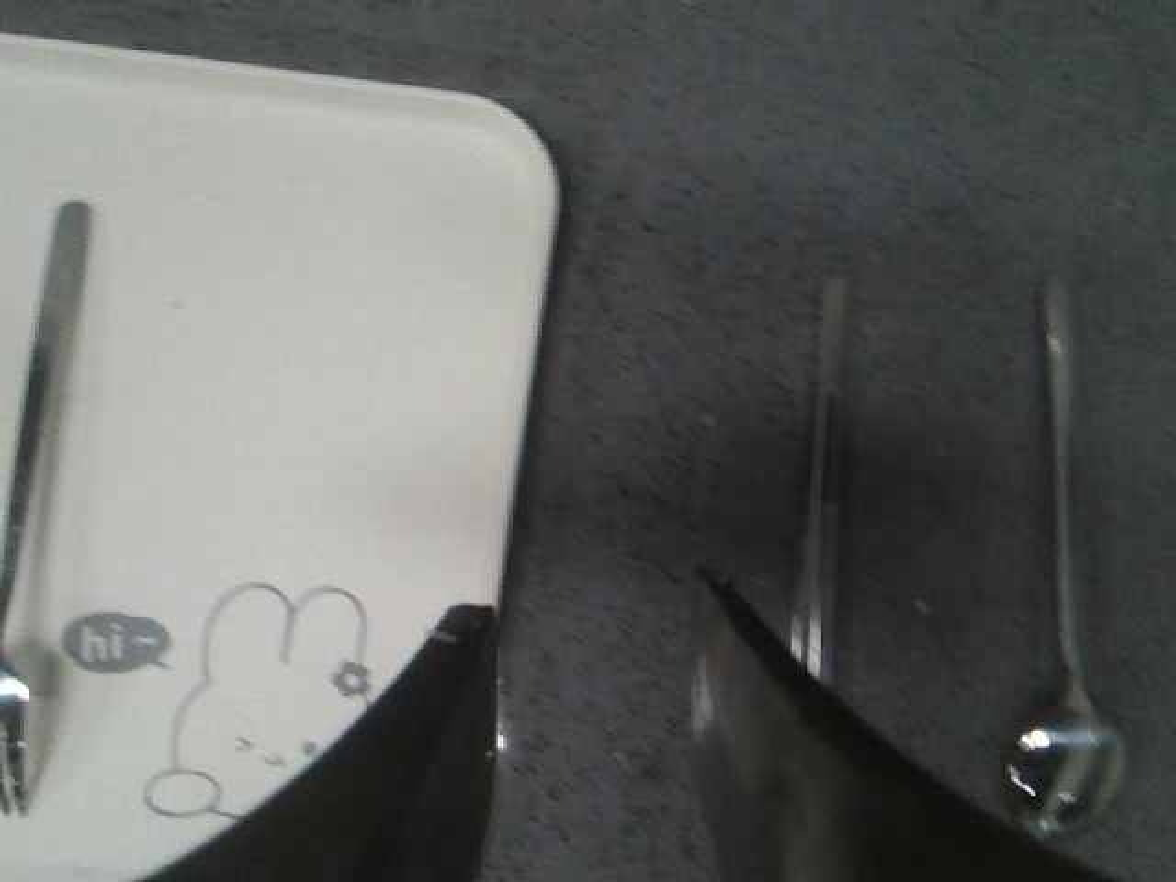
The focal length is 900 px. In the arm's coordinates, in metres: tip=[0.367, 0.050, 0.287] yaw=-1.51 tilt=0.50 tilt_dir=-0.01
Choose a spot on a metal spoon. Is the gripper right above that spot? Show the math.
Metal spoon: pixel (1062, 767)
Going straight down, the gripper lands at: (583, 596)
Offset right in the picture ≈ 0.151 m
Offset up in the picture ≈ -0.057 m
Picture right, in the arm's axes = (cos(yaw), sin(yaw)) = (cos(-1.51), sin(-1.51)) = (0.061, -0.998)
Picture up, in the arm's axes = (-sin(yaw), cos(yaw)) = (0.998, 0.061)
Move = offset right · picture right + offset up · picture up = 0.151 · (0.061, -0.998) + (-0.057) · (0.998, 0.061) = (-0.048, -0.154) m
Goal = tip + move = (0.367, 0.050) + (-0.048, -0.154) = (0.319, -0.104) m
Length of the move = √((-0.048)² + (-0.154)²) = 0.161 m
Lined up (within 0.02 m)? 0.161 ≥ 0.02, so no
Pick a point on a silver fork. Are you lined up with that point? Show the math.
Silver fork: pixel (70, 230)
Going straight down, the gripper lands at: (583, 596)
Offset right in the picture ≈ -0.158 m
Offset up in the picture ≈ 0.117 m
Picture right, in the arm's axes = (cos(yaw), sin(yaw)) = (cos(-1.51), sin(-1.51)) = (0.061, -0.998)
Picture up, in the arm's axes = (-sin(yaw), cos(yaw)) = (0.998, 0.061)
Move = offset right · picture right + offset up · picture up = -0.158 · (0.061, -0.998) + 0.117 · (0.998, 0.061) = (0.107, 0.165) m
Goal = tip + move = (0.367, 0.050) + (0.107, 0.165) = (0.474, 0.215) m
Length of the move = √(0.107² + 0.165²) = 0.197 m
Lined up (within 0.02 m)? 0.197 ≥ 0.02, so no
